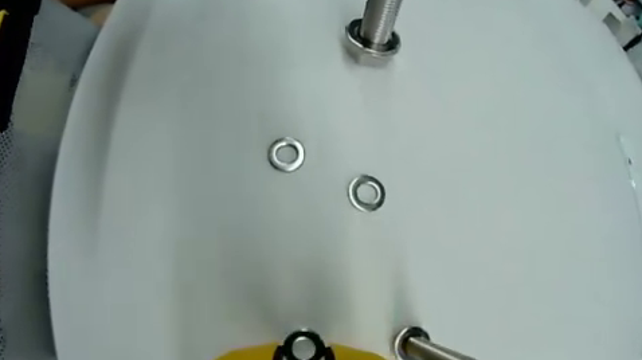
Prompt: Not the length, the width: how wide is the small silver washer at pixel (x=284, y=143) in cm?
Response: 1.8 cm

